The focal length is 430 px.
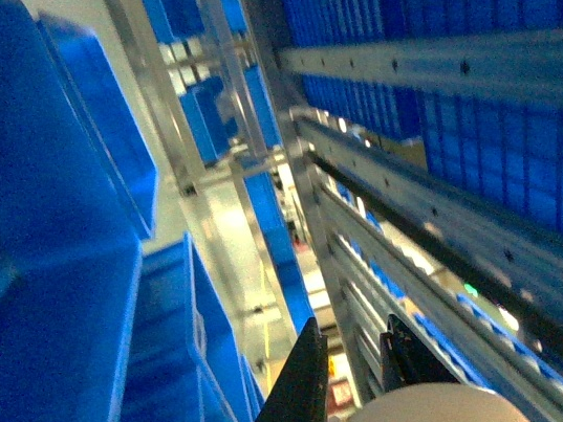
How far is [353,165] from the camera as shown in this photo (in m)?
0.684

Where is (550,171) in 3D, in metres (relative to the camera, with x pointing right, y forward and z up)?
(0.211, 0.314, 0.032)

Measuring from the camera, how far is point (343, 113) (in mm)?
708

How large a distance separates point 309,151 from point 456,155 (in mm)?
494

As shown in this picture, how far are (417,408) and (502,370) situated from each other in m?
0.444

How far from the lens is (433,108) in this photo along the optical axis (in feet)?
1.479

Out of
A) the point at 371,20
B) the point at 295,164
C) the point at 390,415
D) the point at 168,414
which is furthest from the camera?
the point at 295,164

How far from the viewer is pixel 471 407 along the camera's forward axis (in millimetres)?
63

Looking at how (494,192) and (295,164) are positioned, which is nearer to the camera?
(494,192)

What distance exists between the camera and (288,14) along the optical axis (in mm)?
820

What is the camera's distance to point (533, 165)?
0.332m

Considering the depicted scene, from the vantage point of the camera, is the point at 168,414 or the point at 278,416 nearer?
the point at 278,416

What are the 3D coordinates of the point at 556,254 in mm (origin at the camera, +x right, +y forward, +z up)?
(215, 310, -34)

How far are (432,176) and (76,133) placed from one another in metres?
0.430

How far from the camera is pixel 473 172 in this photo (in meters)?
0.408

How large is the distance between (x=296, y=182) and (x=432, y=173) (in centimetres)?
49.7

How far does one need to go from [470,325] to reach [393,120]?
269 millimetres

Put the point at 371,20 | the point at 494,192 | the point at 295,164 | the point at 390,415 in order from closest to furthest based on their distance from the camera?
the point at 390,415
the point at 494,192
the point at 371,20
the point at 295,164

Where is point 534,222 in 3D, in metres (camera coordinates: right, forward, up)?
(0.217, 0.344, -0.010)

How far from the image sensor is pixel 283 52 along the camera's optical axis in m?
0.801

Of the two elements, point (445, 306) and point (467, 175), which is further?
point (445, 306)

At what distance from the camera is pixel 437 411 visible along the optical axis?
6.4 centimetres

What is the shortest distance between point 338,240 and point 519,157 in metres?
0.717
